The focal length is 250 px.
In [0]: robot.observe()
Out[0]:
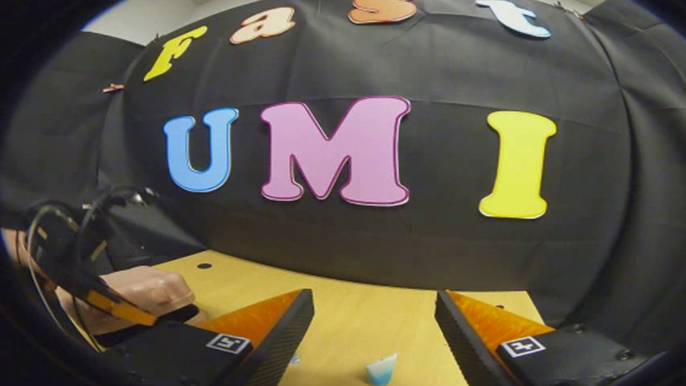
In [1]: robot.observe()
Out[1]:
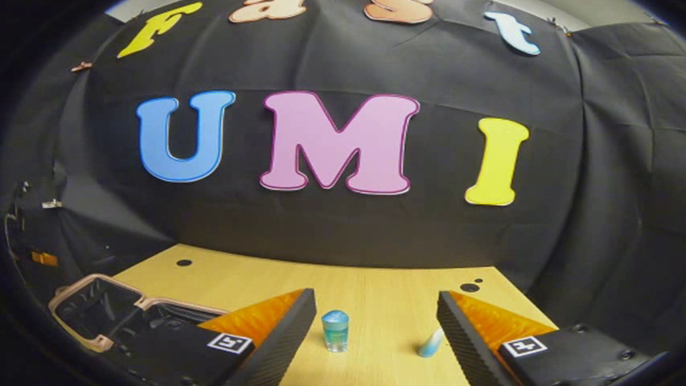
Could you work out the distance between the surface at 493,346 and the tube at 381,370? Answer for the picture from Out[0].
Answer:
26.7 cm.
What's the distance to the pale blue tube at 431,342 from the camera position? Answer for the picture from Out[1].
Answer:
32.2 cm.
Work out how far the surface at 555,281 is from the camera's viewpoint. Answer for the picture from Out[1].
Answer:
60.1 cm.
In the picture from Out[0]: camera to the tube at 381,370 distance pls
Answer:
23.7 cm.
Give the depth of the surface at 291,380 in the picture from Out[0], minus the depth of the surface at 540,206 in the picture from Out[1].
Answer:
-33.7 cm.
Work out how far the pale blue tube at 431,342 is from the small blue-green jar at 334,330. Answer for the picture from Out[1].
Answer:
17.3 cm.
